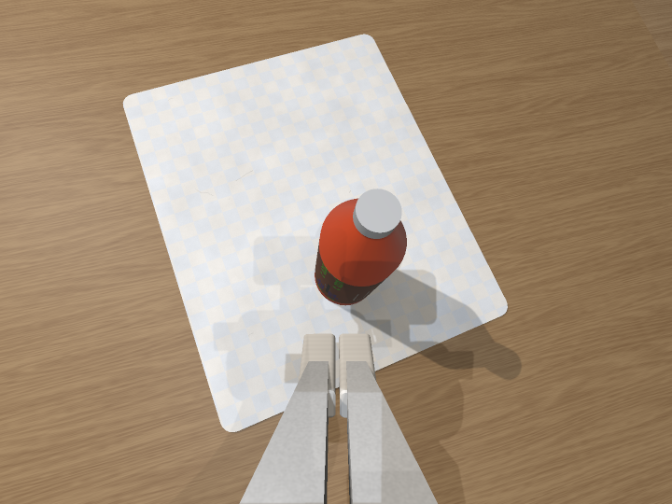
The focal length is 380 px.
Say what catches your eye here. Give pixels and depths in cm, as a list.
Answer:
- bottle [359, 246]: 26.3 cm

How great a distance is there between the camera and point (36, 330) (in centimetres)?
38.9

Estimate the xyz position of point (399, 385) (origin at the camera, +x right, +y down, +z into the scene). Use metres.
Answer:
(0.069, 0.144, 0.405)

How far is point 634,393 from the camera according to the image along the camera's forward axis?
0.425 m

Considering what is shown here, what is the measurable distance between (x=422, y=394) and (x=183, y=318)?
0.885 feet

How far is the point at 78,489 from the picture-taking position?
0.355 metres

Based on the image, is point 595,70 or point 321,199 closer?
point 321,199

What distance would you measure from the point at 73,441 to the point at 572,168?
0.654m

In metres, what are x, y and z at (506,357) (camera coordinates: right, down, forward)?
(0.192, 0.118, 0.424)

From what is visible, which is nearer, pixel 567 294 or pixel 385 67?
pixel 567 294

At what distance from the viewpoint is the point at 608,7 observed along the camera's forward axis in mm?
582

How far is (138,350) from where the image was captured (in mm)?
392

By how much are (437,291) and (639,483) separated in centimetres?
29.0

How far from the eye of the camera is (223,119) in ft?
1.543

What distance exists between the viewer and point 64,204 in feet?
1.400

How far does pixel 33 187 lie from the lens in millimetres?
429

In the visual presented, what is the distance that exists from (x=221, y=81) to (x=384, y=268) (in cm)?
35.8

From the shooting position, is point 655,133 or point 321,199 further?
point 655,133
